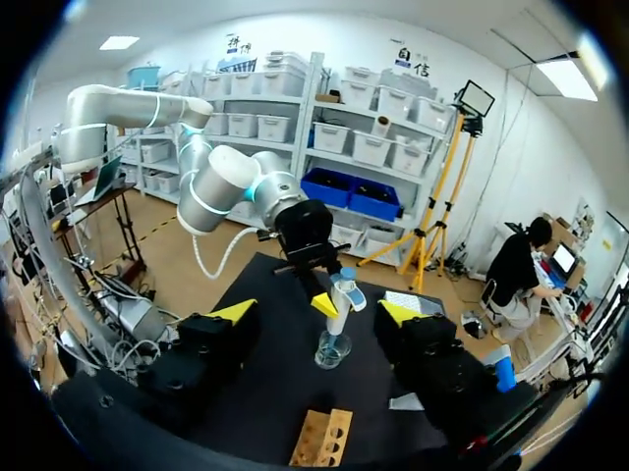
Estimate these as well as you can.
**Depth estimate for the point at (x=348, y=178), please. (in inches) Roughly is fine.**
82

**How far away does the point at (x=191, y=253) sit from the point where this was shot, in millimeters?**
1652

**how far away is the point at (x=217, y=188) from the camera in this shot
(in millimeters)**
310

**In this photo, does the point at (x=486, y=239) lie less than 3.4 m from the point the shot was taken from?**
Yes

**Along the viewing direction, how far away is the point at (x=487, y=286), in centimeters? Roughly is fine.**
121

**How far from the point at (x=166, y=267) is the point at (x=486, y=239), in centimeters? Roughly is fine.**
353

